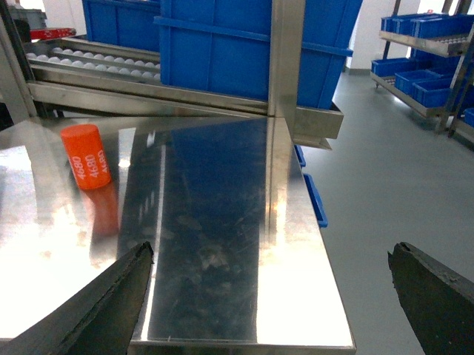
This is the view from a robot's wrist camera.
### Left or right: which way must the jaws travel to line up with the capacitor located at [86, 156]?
left

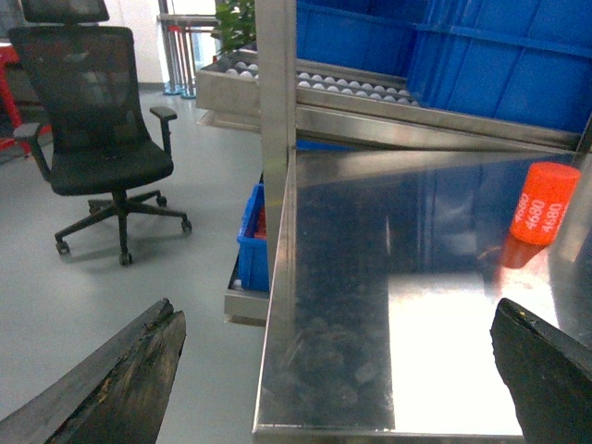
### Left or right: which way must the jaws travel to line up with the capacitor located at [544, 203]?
right

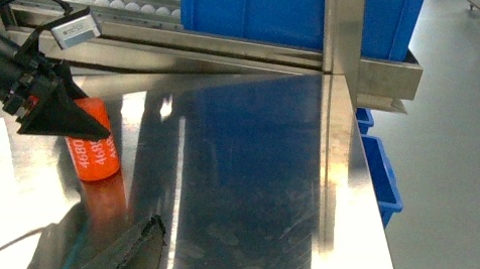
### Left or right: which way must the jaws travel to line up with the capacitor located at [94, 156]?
left

